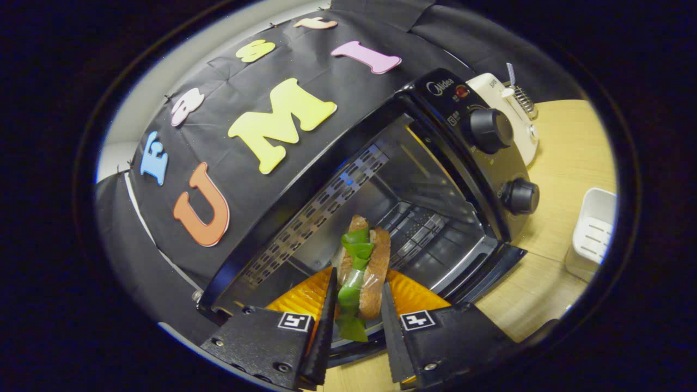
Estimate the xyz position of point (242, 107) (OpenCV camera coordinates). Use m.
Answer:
(-0.411, -0.398, 0.484)

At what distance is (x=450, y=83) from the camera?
76 millimetres

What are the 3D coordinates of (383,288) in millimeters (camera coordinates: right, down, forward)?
(21, 63, 96)

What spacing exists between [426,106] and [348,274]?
12.9 cm

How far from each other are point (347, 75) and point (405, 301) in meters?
0.721

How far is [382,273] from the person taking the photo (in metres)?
0.106

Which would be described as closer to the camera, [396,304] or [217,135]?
[396,304]

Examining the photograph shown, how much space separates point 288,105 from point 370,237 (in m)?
0.597

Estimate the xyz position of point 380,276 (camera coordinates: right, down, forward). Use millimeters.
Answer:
(20, 57, 105)

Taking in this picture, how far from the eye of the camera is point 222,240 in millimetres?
525

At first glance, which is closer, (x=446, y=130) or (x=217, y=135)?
(x=446, y=130)

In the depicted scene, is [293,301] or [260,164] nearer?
[293,301]

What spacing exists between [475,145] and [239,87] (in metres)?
0.823

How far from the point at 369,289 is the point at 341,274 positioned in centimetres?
2.4

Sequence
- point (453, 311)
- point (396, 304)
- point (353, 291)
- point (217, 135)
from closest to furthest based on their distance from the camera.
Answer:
point (453, 311)
point (396, 304)
point (353, 291)
point (217, 135)

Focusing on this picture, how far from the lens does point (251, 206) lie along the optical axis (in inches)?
20.53

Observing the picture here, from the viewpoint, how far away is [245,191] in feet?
1.692

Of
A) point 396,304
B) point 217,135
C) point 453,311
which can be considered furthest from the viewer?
point 217,135

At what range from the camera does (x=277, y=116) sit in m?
0.502

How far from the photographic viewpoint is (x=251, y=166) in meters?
0.512

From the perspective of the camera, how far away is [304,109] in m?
0.507

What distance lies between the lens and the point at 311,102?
0.506 m

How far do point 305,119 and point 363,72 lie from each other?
31.6 cm
